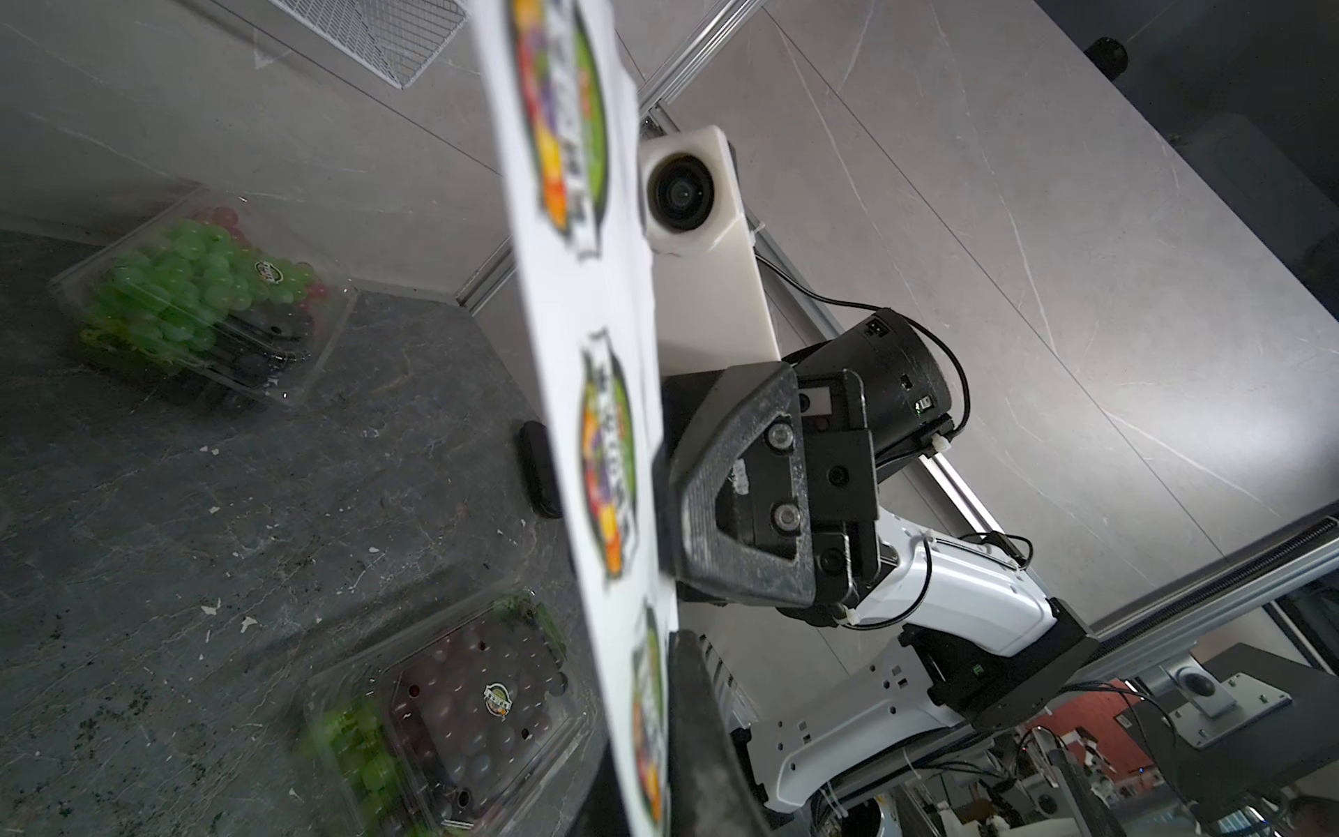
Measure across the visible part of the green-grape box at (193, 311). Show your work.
Actual size ≈ 18.4 cm
Edges: (158, 385), (247, 200)
Size in pixels = √((247 − 158)² + (385 − 200)²) = 205 px
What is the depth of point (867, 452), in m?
0.15
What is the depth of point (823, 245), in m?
0.75
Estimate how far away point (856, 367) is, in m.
0.21
